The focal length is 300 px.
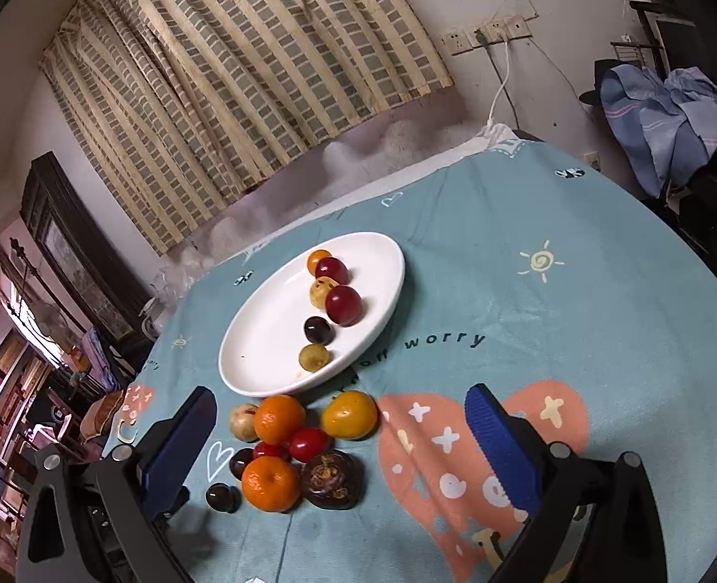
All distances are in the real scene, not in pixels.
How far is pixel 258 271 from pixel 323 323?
11.83 inches

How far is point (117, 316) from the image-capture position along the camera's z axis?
1.35 m

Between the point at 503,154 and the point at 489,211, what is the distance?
154 mm

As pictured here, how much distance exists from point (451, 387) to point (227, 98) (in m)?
1.01

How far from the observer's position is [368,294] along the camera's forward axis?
33.6 cm

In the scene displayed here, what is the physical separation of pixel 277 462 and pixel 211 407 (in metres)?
0.13

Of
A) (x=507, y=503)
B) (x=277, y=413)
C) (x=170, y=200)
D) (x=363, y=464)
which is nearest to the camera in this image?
(x=507, y=503)

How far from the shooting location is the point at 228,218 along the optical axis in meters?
1.20

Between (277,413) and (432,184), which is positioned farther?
(432,184)

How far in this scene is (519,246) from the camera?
0.26m

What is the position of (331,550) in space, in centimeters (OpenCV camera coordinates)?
(-1.5, 17.4, 14.5)

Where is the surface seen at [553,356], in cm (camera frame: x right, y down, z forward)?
(13.4, 4.2, 17.0)

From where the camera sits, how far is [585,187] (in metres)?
0.27

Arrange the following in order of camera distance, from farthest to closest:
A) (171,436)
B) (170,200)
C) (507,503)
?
(170,200) > (507,503) > (171,436)

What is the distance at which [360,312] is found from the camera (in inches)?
12.15

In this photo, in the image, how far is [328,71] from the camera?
0.75 metres

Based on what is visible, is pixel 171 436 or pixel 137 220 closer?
pixel 171 436

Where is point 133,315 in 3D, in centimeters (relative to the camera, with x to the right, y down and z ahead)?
(-124.4, 12.1, 131.5)

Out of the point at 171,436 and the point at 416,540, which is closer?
the point at 171,436

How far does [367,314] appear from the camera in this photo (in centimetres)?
31.0

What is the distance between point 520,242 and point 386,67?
73.9 centimetres

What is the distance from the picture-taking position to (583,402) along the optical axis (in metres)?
0.14

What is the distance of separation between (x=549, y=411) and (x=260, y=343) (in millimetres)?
339
